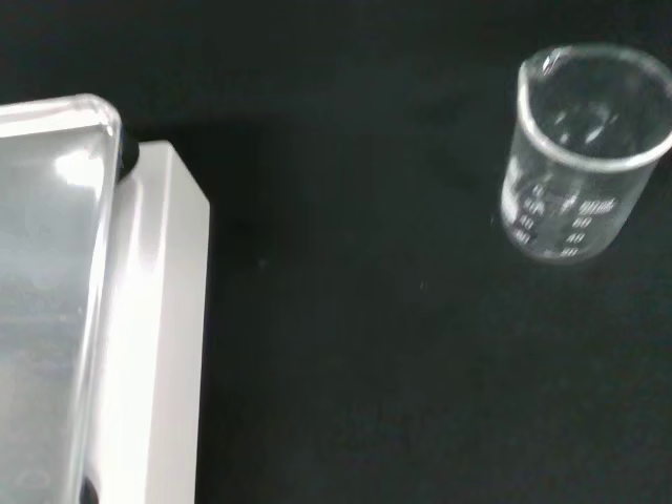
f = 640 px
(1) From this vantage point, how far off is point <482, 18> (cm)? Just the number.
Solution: 33
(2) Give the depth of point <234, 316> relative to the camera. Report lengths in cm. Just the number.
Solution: 28
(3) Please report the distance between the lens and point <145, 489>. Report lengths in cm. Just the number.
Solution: 20
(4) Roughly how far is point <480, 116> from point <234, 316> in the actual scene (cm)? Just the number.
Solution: 15
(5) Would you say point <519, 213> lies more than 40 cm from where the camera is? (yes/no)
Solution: no
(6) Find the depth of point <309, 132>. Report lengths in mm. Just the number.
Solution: 316
